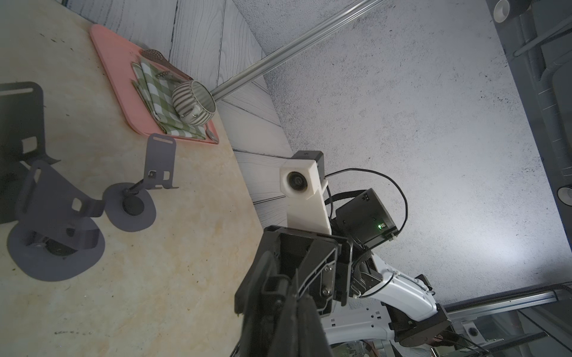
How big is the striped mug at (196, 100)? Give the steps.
True size: about 10.6 cm
Edges: (177, 112), (210, 93)
Apparent size = sqrt((210 - 177)^2 + (112 - 93)^2) = 38 px
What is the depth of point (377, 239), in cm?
24.4
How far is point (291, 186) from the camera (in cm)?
17.8
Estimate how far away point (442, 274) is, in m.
0.686
